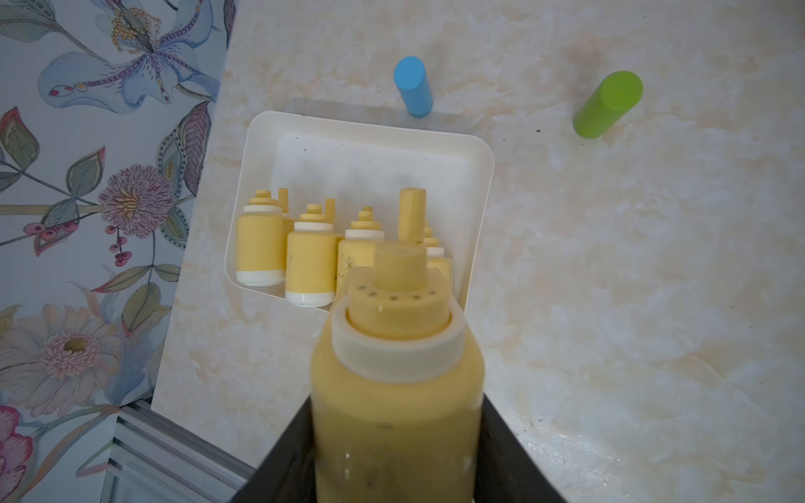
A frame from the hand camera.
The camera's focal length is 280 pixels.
Q1. Does the small blue cylinder at (413, 86) appear to the left or to the right of the green cylinder at (607, 104) in the frame?
A1. Left.

Q2. if the fingers only open to 10 mm, is the small blue cylinder at (413, 86) too wide for them?
A2. Yes.

